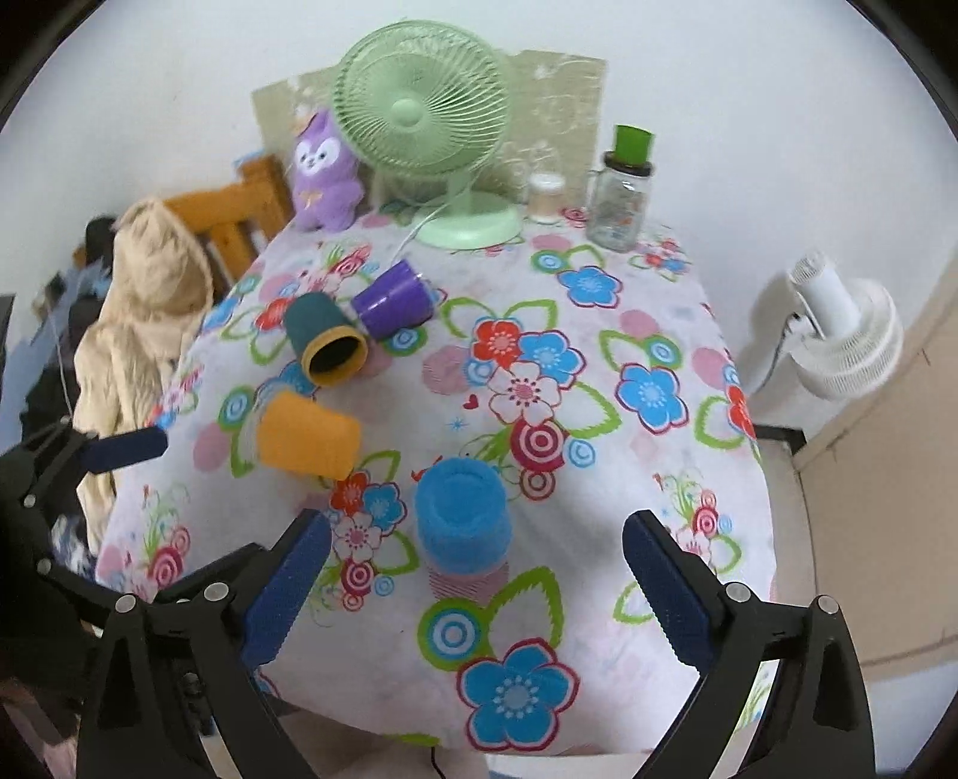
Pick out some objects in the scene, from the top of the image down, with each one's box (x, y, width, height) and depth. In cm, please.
1. purple plush toy: [293, 109, 71, 122]; 48.5 cm
2. glass jar: [586, 152, 68, 100]; 42.5 cm
3. wooden chair: [74, 156, 219, 132]; 56.9 cm
4. small white jar: [527, 172, 39, 52]; 48.1 cm
5. purple cup: [351, 259, 82, 81]; 35.3 cm
6. orange cup: [257, 391, 105, 89]; 26.1 cm
7. blue cup: [415, 458, 97, 119]; 20.0 cm

